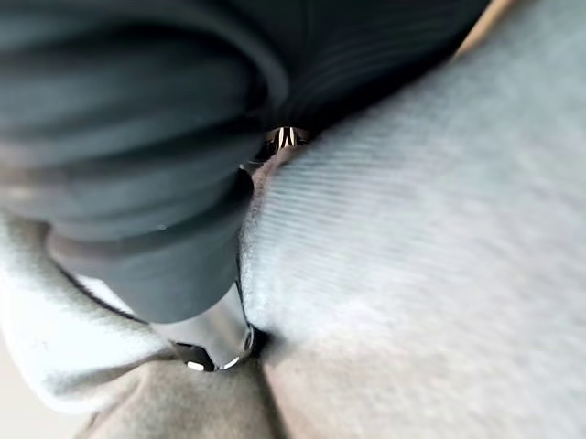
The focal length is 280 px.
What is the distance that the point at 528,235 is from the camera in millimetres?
43

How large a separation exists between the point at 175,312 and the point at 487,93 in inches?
2.99

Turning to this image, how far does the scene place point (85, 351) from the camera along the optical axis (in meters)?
0.08

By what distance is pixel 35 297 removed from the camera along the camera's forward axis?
68 millimetres

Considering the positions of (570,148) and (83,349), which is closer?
(570,148)

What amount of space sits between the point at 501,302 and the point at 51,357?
0.11 metres

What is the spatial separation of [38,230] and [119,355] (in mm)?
41

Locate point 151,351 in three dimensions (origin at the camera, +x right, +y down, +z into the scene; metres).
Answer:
(-0.040, 0.036, 0.082)

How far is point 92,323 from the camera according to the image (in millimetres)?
74

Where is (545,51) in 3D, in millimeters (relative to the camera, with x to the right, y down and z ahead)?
(38, -27, 40)

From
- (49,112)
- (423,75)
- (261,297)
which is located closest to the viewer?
(49,112)

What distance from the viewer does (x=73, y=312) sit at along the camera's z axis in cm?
7.1

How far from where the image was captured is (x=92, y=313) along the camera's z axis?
0.07 m

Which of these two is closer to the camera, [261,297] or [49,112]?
[49,112]

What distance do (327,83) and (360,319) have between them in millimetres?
53

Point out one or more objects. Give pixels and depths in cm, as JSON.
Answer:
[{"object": "cloth", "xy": [422, 256], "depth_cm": 5.5}]

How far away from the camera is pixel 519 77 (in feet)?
0.14

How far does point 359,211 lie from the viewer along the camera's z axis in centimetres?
6.2
